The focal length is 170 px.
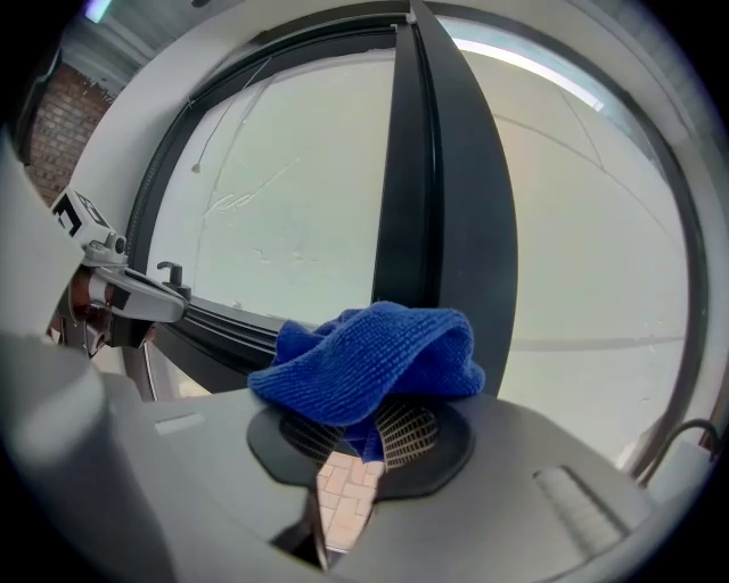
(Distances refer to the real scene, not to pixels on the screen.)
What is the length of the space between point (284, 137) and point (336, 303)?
34.0 cm

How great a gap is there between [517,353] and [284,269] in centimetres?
37.5

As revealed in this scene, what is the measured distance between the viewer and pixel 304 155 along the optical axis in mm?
244

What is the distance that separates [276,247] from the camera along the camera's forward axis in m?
0.243

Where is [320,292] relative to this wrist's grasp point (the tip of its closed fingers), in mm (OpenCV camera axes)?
(-50, -48, 120)

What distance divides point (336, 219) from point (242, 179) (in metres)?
0.241

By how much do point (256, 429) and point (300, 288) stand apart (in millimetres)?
202

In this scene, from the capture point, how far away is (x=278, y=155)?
254 millimetres

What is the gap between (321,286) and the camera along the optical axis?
226mm

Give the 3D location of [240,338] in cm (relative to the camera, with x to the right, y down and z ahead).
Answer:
(-13.3, 5.5, 16.1)

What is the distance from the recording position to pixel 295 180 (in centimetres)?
24.3

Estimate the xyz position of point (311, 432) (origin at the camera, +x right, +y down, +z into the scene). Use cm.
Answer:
(-2.4, 6.7, 6.5)

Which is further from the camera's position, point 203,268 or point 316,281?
point 203,268

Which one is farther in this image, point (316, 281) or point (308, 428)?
point (316, 281)

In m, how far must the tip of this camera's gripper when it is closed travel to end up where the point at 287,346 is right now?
0.044

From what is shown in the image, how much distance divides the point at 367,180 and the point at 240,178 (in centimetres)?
26.5

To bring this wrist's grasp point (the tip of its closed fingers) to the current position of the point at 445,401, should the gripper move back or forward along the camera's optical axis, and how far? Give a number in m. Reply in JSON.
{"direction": "back", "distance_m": 0.040}

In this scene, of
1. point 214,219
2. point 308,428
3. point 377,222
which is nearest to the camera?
point 308,428

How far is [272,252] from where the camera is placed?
24.4cm

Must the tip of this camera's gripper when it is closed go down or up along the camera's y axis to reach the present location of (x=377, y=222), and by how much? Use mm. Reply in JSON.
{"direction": "up", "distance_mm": 139}

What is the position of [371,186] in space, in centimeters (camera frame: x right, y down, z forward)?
(1.2, -14.3, 22.0)

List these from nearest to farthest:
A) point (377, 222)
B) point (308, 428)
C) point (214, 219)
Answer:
point (308, 428) → point (377, 222) → point (214, 219)

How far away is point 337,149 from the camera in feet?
0.764

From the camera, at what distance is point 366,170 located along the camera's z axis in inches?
8.76

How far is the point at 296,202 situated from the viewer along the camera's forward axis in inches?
9.46

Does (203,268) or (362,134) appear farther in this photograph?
(203,268)

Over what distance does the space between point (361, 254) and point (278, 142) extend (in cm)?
29.4
